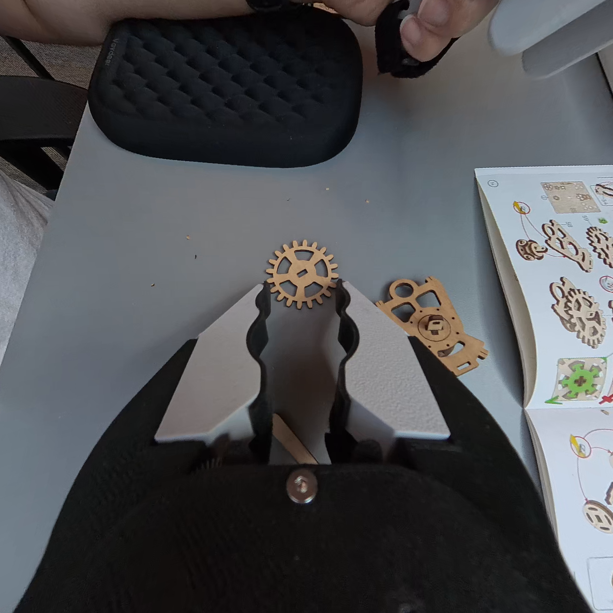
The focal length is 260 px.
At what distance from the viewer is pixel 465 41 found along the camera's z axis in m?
0.200

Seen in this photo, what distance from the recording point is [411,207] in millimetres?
168

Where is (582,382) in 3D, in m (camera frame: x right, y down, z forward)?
(0.143, 0.039, 0.133)

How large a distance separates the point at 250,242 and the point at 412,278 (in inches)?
4.06

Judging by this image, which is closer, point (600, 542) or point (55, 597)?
point (55, 597)

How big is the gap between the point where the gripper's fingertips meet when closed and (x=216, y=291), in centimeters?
5.3

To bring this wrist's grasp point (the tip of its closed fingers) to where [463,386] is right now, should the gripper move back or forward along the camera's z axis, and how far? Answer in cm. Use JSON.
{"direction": "back", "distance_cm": 7.8}

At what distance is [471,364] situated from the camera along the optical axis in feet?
0.395

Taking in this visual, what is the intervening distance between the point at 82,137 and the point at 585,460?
14.24 inches

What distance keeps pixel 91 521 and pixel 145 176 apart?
192 mm

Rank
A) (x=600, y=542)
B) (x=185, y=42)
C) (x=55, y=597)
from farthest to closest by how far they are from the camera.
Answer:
(x=185, y=42) > (x=600, y=542) > (x=55, y=597)

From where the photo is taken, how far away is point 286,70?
172 mm

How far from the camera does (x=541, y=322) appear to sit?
0.135 metres

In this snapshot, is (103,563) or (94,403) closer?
(103,563)

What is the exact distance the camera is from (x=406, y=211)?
0.549 ft

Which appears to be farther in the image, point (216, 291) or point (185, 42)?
point (185, 42)

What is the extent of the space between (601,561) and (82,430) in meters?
0.266

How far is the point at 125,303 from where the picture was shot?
0.154m

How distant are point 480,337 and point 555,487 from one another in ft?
0.259

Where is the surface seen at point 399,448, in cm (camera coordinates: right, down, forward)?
(2.3, 3.5, 6.2)

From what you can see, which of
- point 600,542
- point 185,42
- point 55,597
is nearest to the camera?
point 55,597

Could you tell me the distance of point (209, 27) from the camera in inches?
7.09

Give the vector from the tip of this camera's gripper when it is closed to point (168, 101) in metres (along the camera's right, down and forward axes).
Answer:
(-0.087, -0.118, 0.012)

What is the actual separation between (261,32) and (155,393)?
240 millimetres

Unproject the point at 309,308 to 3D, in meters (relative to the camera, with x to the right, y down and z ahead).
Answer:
(0.002, 0.001, 0.152)

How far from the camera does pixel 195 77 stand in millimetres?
171

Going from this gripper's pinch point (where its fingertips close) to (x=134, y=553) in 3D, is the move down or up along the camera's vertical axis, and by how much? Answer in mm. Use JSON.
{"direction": "down", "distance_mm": 54}
